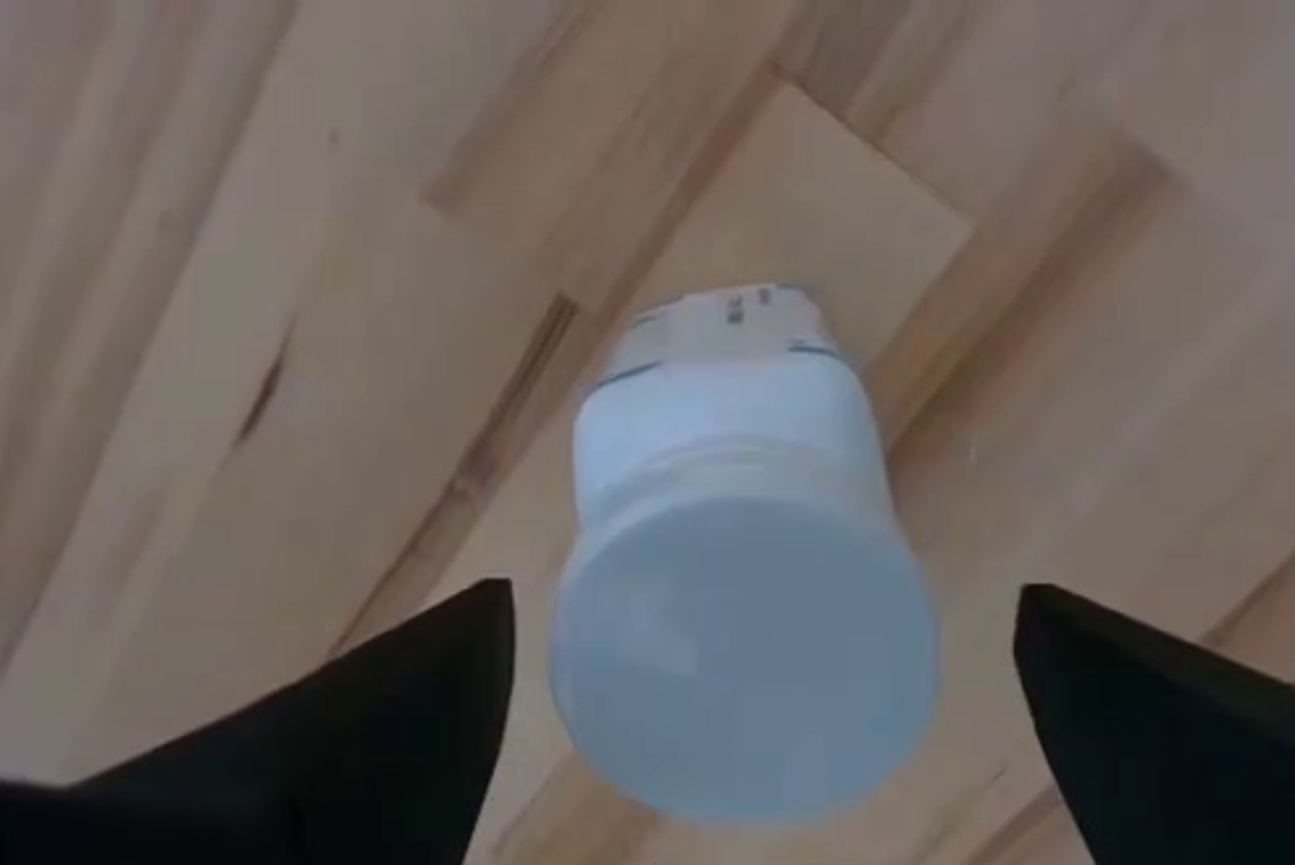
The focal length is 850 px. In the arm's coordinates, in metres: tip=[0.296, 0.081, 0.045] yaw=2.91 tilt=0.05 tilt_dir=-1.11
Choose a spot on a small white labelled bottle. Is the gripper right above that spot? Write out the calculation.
Small white labelled bottle: at (747, 592)
Where the gripper would land: (783, 629)
Offset right in the image ~ -0.005 m
Offset up in the image ~ 0.015 m
Image right, in the arm's axes = (cos(yaw), sin(yaw)) = (cos(2.91), sin(2.91)) = (-0.973, 0.230)
Image up, in the arm's axes = (-sin(yaw), cos(yaw)) = (-0.230, -0.973)
Move = offset right * image right + offset up * image up = -0.005 * (-0.973, 0.230) + 0.015 * (-0.230, -0.973) = (0.001, -0.016) m
Goal = tip + move = (0.296, 0.081) + (0.001, -0.016) = (0.297, 0.065) m
Length of the move = sqrt(0.001**2 + (-0.016)**2) = 0.016 m
Lined up (within 0.02 m)? 0.016 < 0.02, so yes
